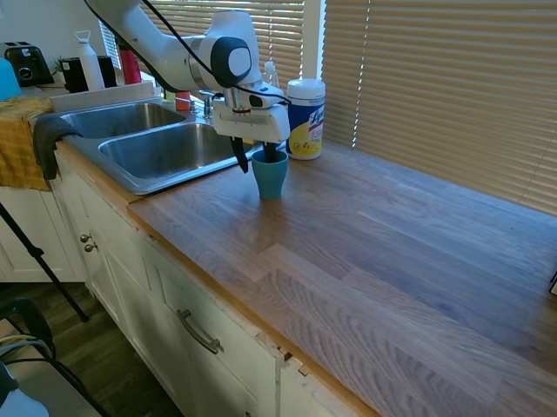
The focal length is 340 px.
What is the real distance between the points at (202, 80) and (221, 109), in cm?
16.6
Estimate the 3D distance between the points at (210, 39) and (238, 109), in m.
0.169
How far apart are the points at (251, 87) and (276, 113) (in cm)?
7.2
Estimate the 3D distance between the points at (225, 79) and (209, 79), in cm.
2.9
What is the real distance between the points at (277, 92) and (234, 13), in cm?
15.8
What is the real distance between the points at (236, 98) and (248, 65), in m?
0.083
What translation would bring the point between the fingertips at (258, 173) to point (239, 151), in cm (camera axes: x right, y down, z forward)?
-4.5, -5.0, -1.2
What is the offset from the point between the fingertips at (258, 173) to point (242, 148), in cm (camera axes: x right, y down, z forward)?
-3.9, -5.8, -0.7
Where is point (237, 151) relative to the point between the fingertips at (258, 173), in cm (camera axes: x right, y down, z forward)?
-5.1, -5.1, -0.8
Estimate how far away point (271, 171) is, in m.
0.789
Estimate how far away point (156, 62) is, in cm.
61.3
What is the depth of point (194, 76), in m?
0.605
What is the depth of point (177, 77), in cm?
62.4
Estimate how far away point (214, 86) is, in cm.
61.5
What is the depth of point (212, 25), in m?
0.611
